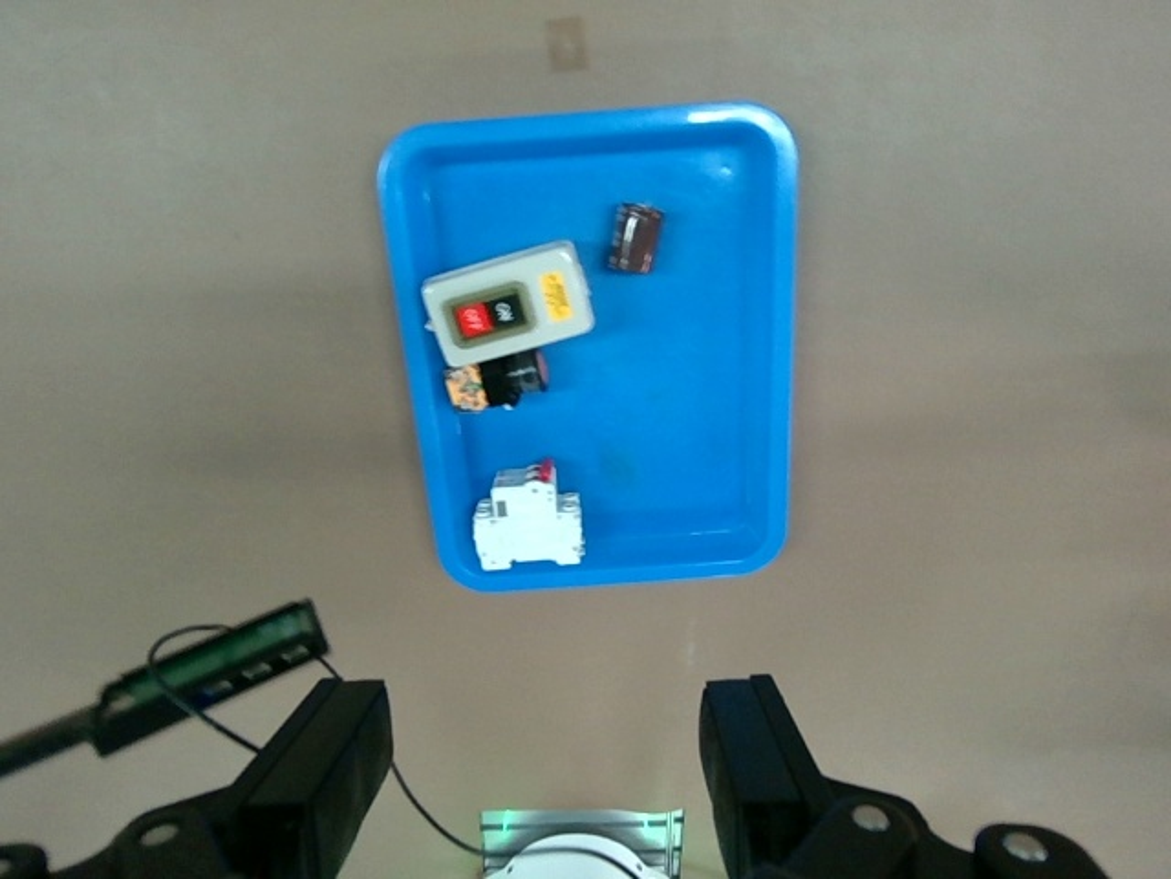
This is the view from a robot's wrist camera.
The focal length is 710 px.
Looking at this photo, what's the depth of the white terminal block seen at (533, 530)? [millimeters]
Depth: 520 mm.
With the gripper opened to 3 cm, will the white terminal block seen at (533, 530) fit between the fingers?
No
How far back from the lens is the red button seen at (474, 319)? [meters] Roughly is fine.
Its depth is about 0.45 m.
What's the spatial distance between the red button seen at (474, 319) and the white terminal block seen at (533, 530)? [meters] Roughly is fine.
About 0.16 m, straight-line.
